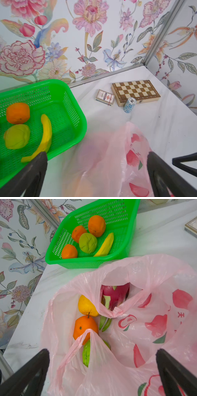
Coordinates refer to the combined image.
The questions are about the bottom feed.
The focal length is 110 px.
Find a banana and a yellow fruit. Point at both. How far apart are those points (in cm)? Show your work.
Banana: at (105, 245), depth ≈ 40.2 cm
Yellow fruit: at (85, 305), depth ≈ 30.3 cm
Offset in the image plane ≈ 20.3 cm
Depth offset = 40.2 - 30.3 = 9.9 cm
Straight-line distance = √(offset in the image plane² + depth offset²) = √(20.3² + 9.9²) = 22.6 cm
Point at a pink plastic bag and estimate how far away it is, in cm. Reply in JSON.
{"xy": [186, 280], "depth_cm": 17.4}
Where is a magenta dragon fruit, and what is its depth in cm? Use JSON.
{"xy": [115, 294], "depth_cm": 28.0}
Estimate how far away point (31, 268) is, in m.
0.645
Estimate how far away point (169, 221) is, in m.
0.352
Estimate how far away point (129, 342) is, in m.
0.266
